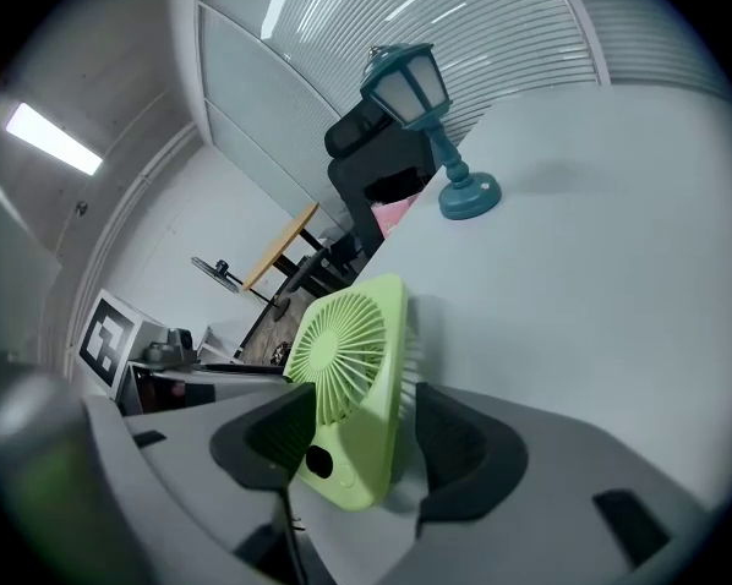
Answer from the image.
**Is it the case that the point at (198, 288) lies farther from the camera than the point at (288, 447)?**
Yep

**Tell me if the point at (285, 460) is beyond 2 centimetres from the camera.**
Yep

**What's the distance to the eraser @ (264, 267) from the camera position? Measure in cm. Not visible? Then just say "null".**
null

